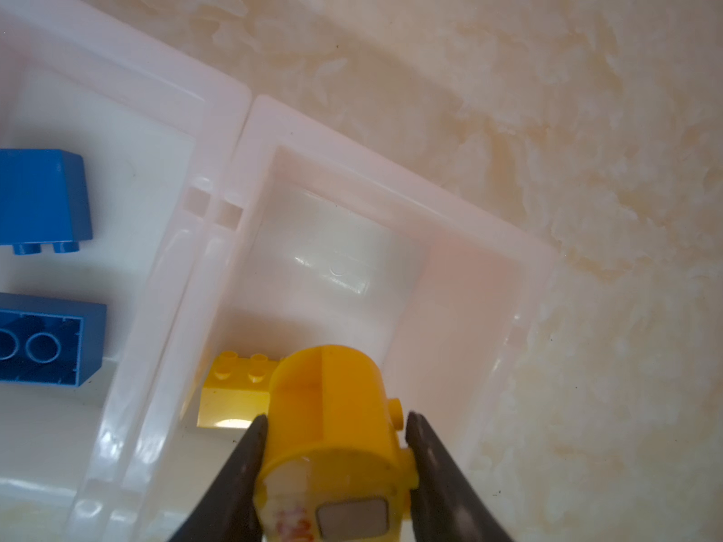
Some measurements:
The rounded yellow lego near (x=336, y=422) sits 7.3cm from the camera.
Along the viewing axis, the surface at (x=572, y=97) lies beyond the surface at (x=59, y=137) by 7.3cm.
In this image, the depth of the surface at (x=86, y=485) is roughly 8.9cm.
